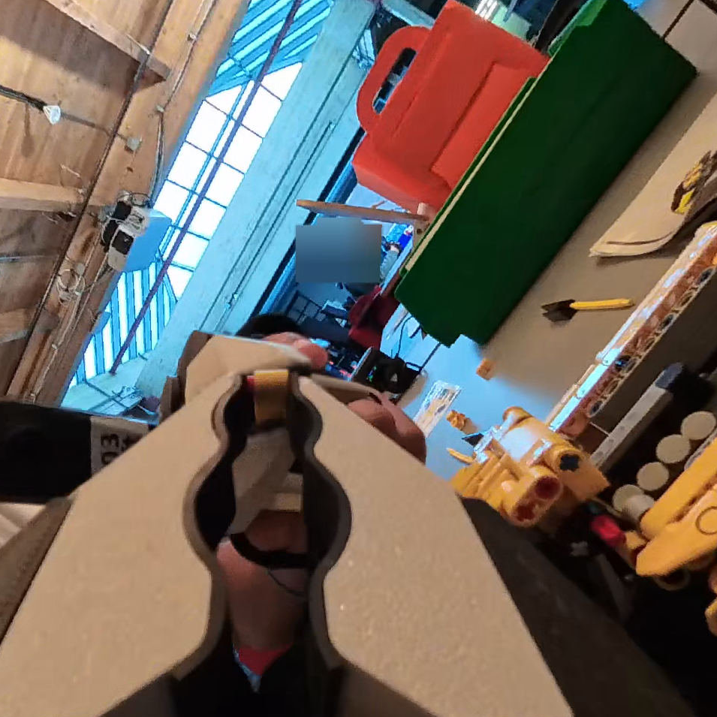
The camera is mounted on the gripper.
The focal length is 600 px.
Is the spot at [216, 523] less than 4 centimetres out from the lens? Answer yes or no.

No

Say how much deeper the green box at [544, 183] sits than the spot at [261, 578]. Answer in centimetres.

22.7 centimetres

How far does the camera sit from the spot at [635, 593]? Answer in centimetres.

15.4 centimetres

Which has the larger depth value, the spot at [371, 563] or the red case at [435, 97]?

The red case at [435, 97]

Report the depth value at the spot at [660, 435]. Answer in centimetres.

17.5 centimetres

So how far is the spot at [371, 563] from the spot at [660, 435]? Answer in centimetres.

12.2 centimetres

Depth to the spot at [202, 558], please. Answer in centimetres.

7.9 centimetres

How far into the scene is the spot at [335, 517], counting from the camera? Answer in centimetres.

9.2 centimetres

